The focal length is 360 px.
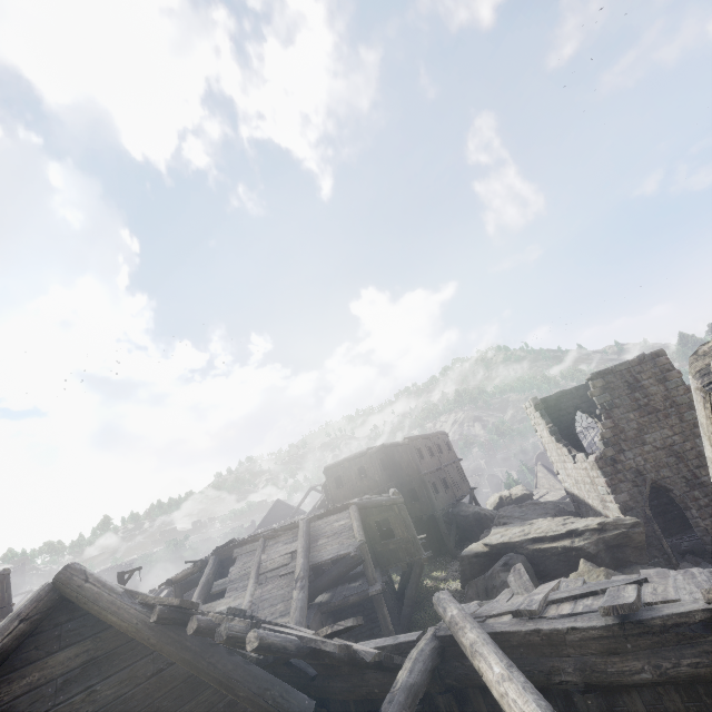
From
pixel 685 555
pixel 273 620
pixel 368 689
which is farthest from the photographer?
pixel 685 555

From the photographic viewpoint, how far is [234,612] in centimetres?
684

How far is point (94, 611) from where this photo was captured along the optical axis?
19.0 ft

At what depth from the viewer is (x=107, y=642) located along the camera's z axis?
6.30 meters

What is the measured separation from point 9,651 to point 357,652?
515cm

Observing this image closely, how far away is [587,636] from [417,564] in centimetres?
1212

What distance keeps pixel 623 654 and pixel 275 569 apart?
504 inches

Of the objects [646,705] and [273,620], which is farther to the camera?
[273,620]

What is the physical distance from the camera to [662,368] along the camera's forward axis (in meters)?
18.7

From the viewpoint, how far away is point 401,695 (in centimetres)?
518

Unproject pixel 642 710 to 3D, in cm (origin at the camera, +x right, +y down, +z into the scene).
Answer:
(410, 507, 509)

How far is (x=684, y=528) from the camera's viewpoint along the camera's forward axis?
68.9 feet

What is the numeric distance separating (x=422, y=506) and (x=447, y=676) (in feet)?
69.2

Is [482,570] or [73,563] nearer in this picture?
[73,563]

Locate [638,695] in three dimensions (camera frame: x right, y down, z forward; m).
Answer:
(4.07, 4.90, 5.13)

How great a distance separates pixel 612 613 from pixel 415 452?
23081mm

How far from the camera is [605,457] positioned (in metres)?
17.8

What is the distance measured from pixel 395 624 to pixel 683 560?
45.9 feet

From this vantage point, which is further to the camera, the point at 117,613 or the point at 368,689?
the point at 368,689

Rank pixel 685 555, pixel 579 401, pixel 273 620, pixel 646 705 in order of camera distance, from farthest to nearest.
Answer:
pixel 579 401 > pixel 685 555 > pixel 273 620 > pixel 646 705

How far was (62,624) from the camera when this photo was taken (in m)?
5.97

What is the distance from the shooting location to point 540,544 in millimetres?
16656

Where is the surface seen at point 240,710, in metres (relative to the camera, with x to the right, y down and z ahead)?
(-2.41, 7.43, 7.46)
